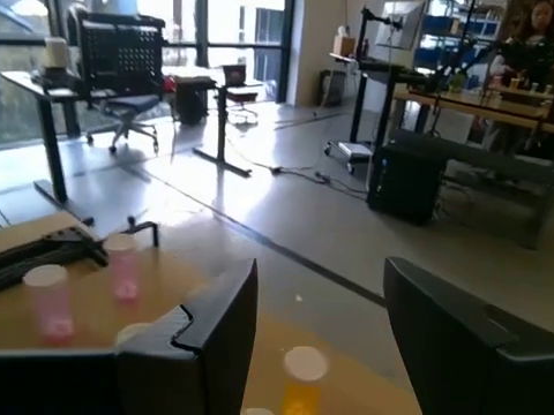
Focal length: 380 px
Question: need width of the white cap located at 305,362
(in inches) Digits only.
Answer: 1.1

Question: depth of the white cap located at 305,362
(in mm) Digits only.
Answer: 236

